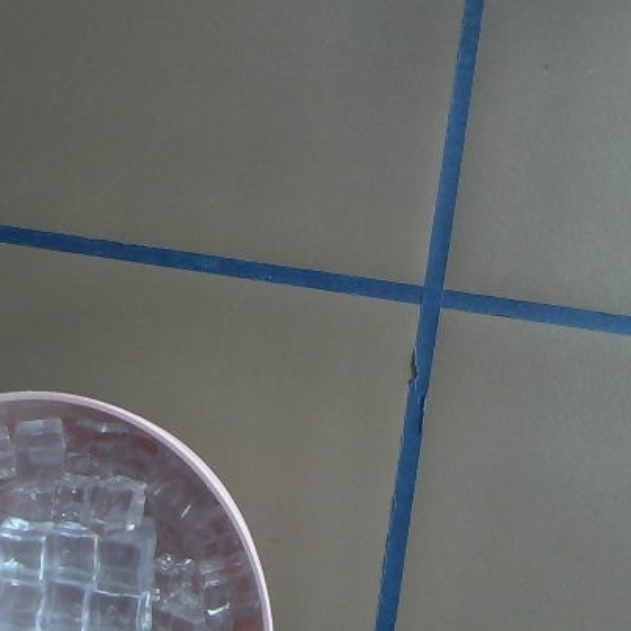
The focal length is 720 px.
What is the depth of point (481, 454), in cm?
37.9
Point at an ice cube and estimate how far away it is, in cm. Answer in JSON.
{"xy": [39, 442], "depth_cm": 34.9}
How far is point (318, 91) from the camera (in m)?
0.405
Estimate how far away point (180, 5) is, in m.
0.417
